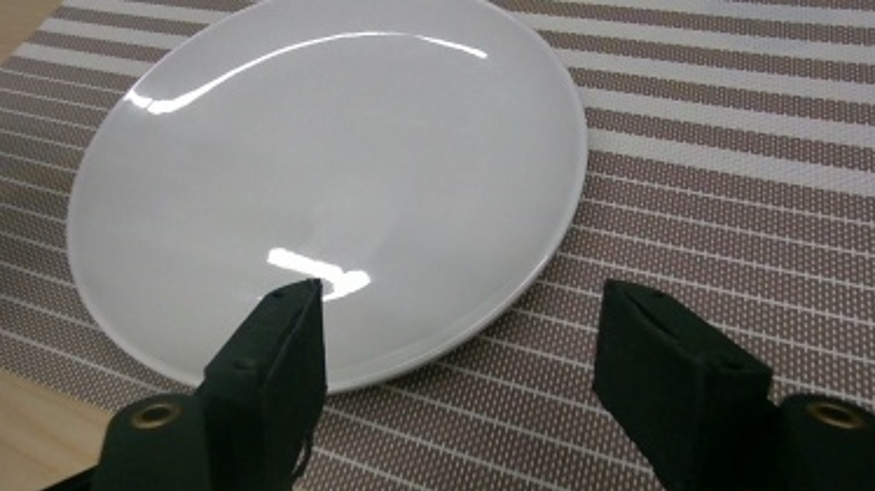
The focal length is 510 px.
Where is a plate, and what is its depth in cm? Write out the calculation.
Position in the image: (345, 146)
Opposite edges: (71, 196), (579, 196)
Size in the image = 579 - 71 = 508 px
Actual size ≈ 19.5 cm
Depth = focal length · actual size / size in the image = 510 · 19.5 / 508 = 19.6 cm
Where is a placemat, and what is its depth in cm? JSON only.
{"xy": [747, 209], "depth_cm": 17.9}
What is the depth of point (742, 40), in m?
0.217
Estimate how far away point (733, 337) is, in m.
0.159
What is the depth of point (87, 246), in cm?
19.0
